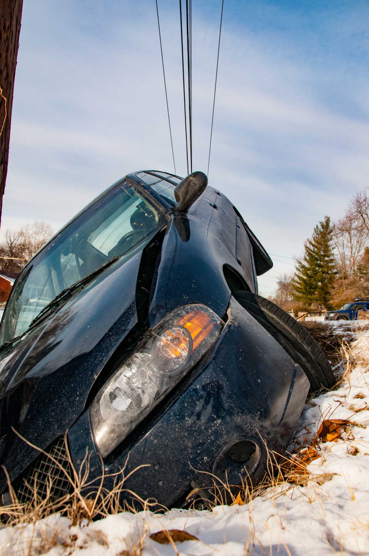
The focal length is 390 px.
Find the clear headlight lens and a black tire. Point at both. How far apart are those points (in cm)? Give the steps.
Clear headlight lens: pixel (151, 372), depth ~ 122.3 cm
Black tire: pixel (290, 338), depth ~ 167.6 cm
Difference in the image plane ~ 55.6 cm
Depth difference = 167.6 - 122.3 = 45.3 cm
Distance = sqrt(difference in the image plane**2 + depth difference**2) = sqrt(55.6**2 + 45.3**2) = 71.7 cm
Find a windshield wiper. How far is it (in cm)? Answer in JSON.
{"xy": [70, 292], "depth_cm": 181.0}
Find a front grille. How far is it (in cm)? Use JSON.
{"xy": [45, 475], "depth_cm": 115.3}
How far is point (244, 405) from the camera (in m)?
1.236
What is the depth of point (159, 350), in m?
1.260
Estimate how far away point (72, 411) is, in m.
1.206
